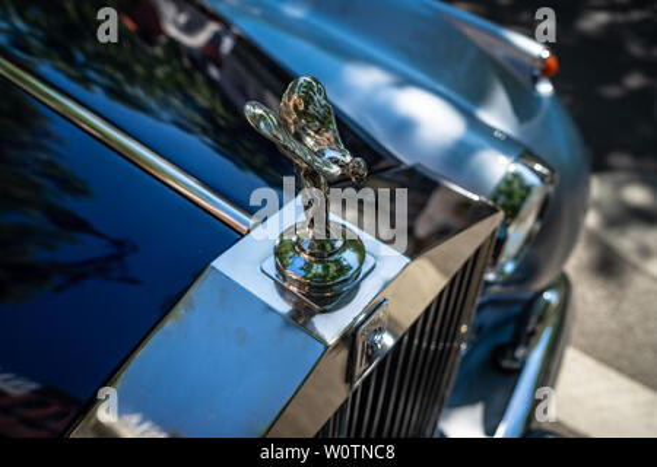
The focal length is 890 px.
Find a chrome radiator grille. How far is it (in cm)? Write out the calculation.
Pixel: (415, 367)
Endpoints: (364, 437), (494, 238)
Span in pixels = √((494 − 364)² + (437 − 238)²) = 238 px
Actual span ≈ 18.3 cm
Distance from the camera = focal length × actual span ÷ span in pixels = 890 × 18.3 ÷ 238 = 68.4 cm
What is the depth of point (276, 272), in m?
0.552
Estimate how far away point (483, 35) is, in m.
0.834
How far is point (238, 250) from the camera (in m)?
0.569
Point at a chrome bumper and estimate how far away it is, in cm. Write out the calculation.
Pixel: (508, 364)
Endpoints: (467, 435), (561, 275)
Span in pixels = √((561 − 467)² + (435 − 275)²) = 186 px
Actual span ≈ 16.1 cm
Distance from the camera = focal length × actual span ÷ span in pixels = 890 × 16.1 ÷ 186 = 77.0 cm
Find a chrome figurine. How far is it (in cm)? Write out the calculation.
Pixel: (317, 164)
Endpoints: (297, 79), (329, 298)
Span in pixels = √((329 − 297)² + (298 − 79)²) = 221 px
Actual span ≈ 13.4 cm
Distance from the camera = focal length × actual span ÷ span in pixels = 890 × 13.4 ÷ 221 = 54.0 cm
